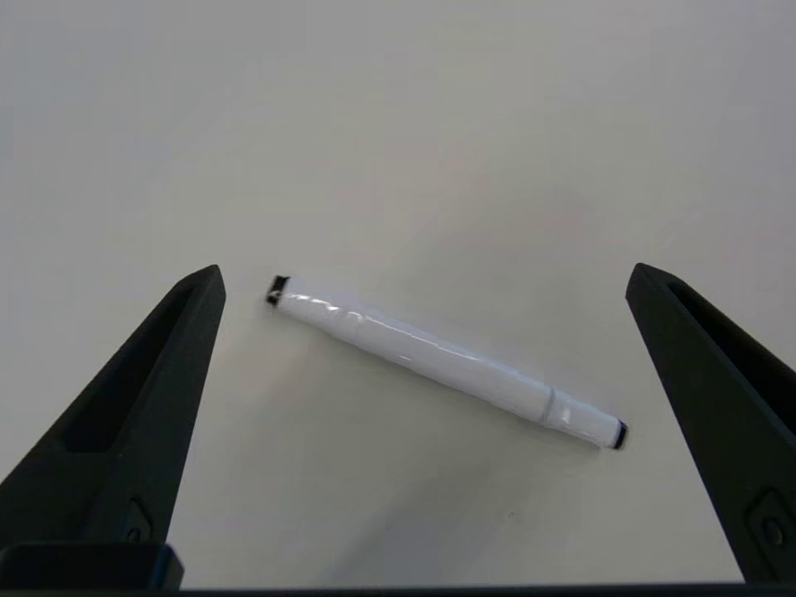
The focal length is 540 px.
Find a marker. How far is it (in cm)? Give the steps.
Position in the image: (356, 324)
Edge pixels: (271, 287), (623, 439)
Size in pixels = √((623 - 271)² + (439 - 287)²) = 383 px
True size ≈ 15.4 cm
Depth = focal length × true size / size in pixels = 540 × 15.4 / 383 = 21.7 cm
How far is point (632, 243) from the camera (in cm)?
22.6
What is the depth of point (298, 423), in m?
0.210
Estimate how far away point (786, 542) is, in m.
0.073
